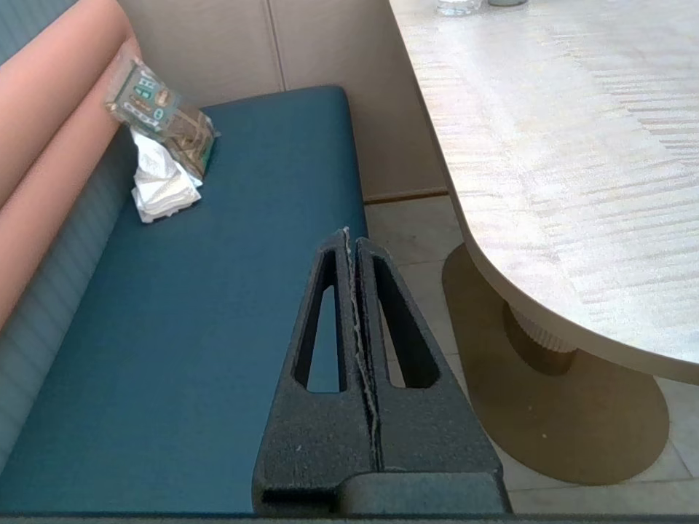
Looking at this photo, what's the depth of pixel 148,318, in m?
The photo places pixel 148,318 at a depth of 0.80 metres.
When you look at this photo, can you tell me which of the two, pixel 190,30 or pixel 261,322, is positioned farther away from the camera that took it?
Between pixel 190,30 and pixel 261,322, the more distant from the lens is pixel 190,30.
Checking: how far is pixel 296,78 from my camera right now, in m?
Along the camera's viewing axis, pixel 296,78 is 1.44 metres out.
